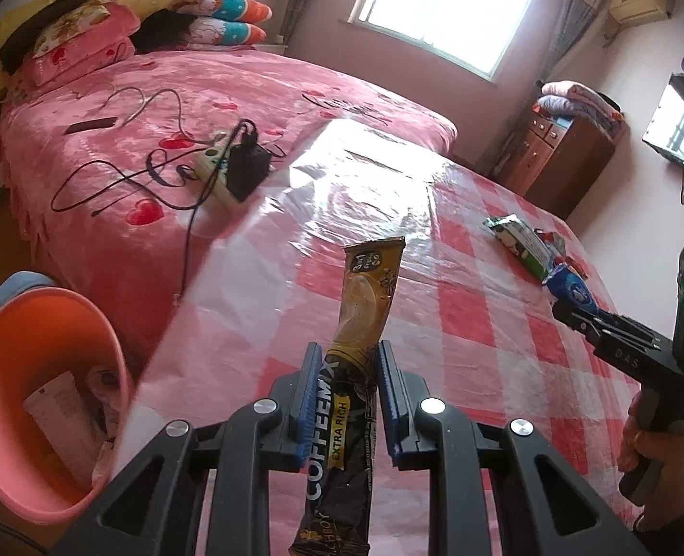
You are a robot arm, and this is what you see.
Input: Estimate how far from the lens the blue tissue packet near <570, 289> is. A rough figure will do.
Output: 20 cm
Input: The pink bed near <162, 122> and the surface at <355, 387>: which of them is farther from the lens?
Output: the pink bed near <162, 122>
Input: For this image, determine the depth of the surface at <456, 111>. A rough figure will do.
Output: 213 cm
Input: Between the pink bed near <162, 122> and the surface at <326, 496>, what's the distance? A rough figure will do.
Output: 73 cm
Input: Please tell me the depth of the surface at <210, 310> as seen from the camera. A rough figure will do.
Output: 14 cm
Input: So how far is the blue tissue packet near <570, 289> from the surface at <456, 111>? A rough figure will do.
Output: 255 cm
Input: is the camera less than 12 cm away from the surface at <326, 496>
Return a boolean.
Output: true
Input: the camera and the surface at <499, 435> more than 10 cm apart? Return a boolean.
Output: false
